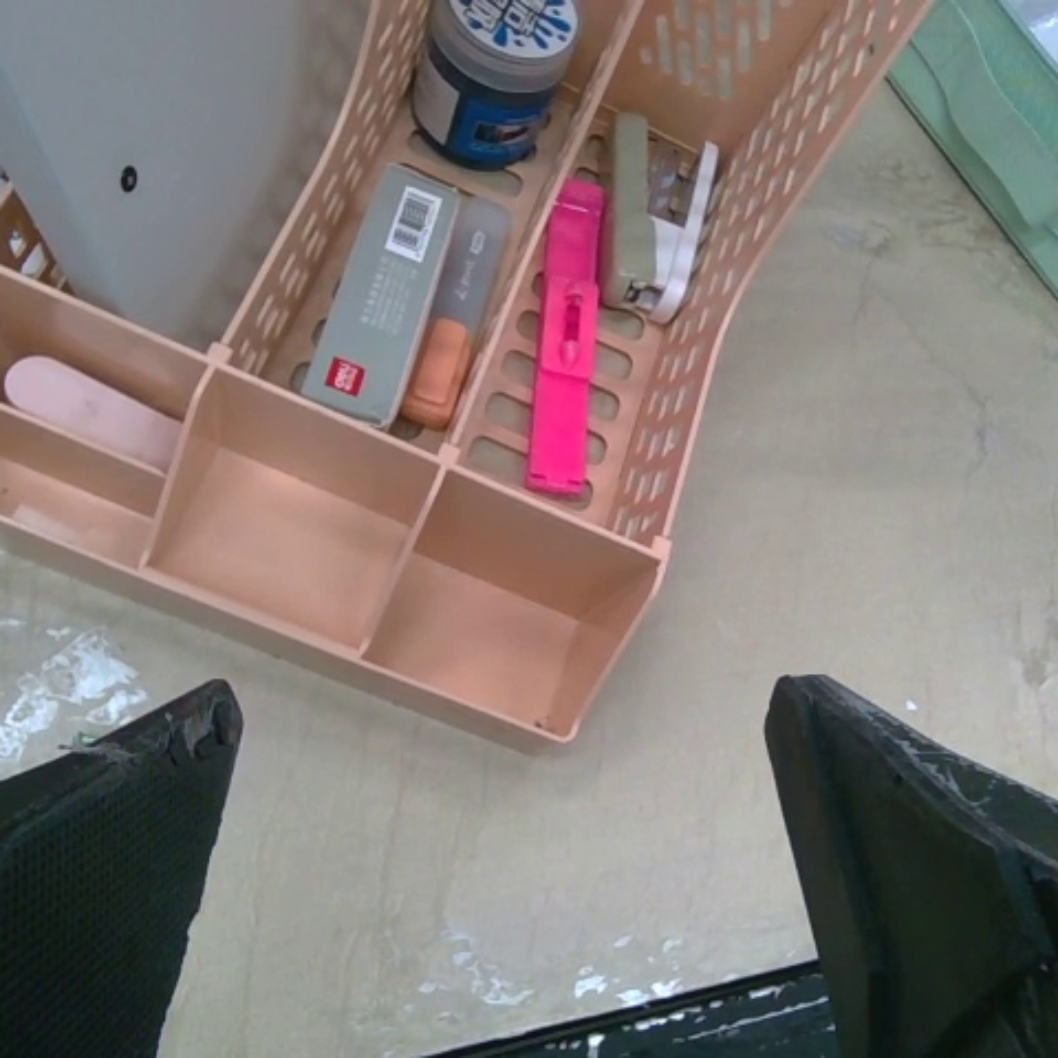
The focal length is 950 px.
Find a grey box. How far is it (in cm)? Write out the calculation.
Position in the image: (360, 364)
Opposite edges: (341, 278), (428, 310)
Apparent size = √((428 - 341)² + (310 - 278)²) = 93 px
Physical size ≈ 3.4 cm
Distance = focal length × physical size / apparent size = 950 × 3.4 / 93 = 34.7 cm
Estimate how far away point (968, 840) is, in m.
0.089
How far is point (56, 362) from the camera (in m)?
0.318
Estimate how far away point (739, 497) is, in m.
0.453
